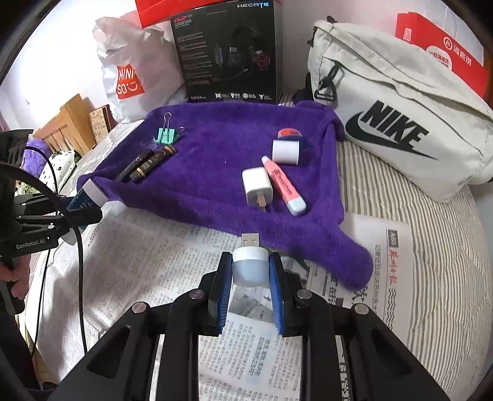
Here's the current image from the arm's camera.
For this image, determine the depth of the pink highlighter. About 19.4 cm
I'd like to know which is nearer the camera: the small white USB light or the white charger. The small white USB light
For a two-finger grasp, how wide is the small white USB light? About 2.0 cm
